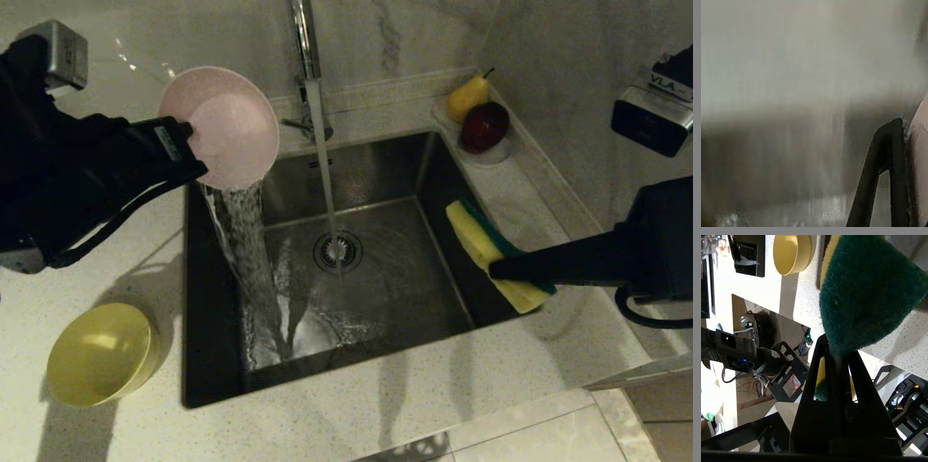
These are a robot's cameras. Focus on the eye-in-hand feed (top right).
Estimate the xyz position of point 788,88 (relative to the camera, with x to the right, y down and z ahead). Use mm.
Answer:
(-21, -21, 392)

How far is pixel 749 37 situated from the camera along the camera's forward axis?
0.415m

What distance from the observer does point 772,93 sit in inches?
15.21

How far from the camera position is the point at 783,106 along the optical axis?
1.253 feet

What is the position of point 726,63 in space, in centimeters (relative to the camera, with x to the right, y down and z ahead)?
(-7.4, -4.2, 39.8)

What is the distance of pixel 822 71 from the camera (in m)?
0.408

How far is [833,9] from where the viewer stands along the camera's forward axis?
44.0cm

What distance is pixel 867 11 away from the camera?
0.447 meters

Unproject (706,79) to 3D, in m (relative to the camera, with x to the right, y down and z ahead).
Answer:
(-0.088, -0.027, 0.385)

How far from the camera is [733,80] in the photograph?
38.9 centimetres

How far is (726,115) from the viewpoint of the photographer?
370 mm

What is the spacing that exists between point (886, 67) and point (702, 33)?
0.550 feet

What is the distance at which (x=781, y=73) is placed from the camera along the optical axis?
0.400 m
